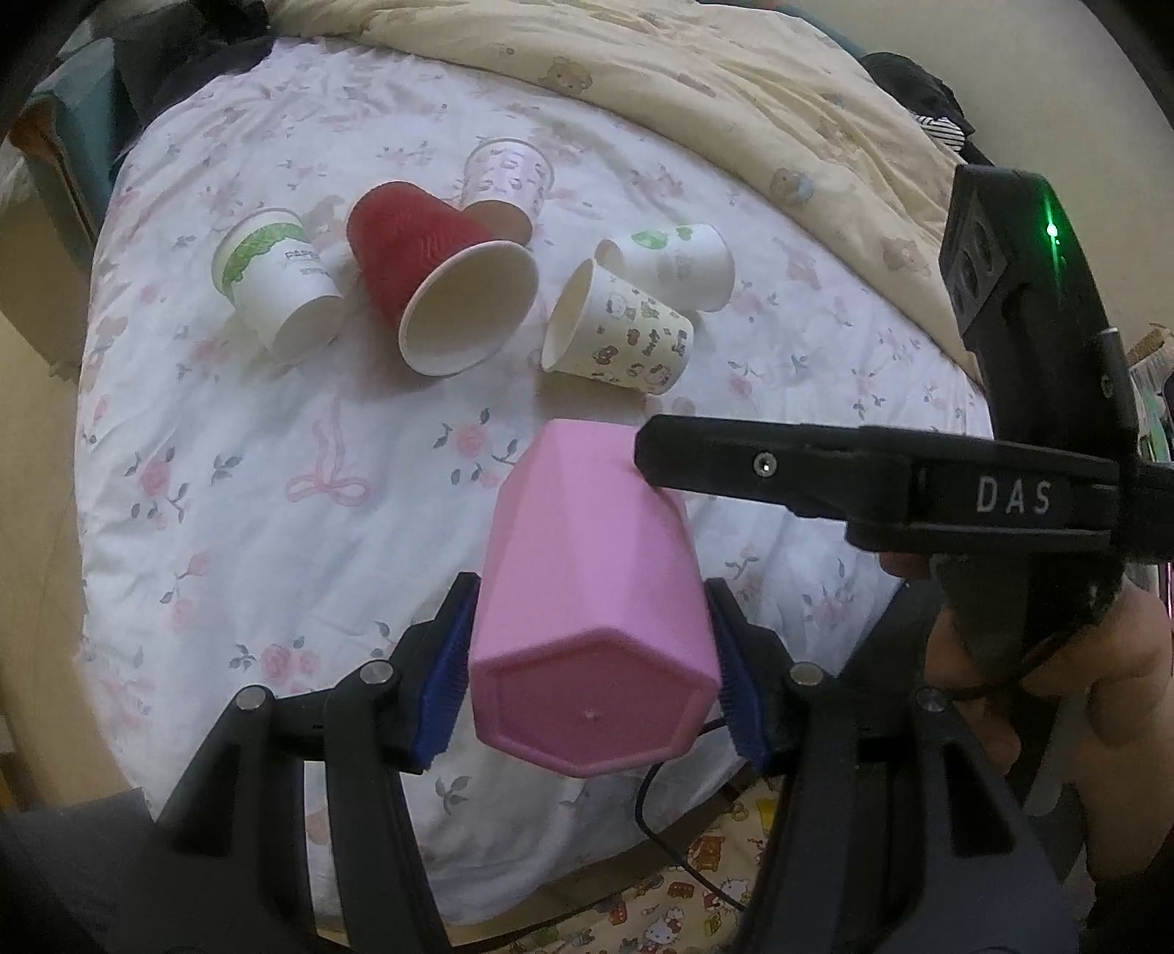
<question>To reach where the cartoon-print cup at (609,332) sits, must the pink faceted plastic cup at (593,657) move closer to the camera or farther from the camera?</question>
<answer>Farther.</answer>
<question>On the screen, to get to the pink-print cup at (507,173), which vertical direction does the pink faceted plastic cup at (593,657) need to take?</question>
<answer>Up.</answer>
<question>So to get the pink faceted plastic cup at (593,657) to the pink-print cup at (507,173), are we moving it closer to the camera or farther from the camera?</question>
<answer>Farther.</answer>
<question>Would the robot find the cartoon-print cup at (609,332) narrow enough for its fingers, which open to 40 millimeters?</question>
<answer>No.</answer>
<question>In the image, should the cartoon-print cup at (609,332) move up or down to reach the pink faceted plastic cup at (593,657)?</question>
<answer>Down.</answer>
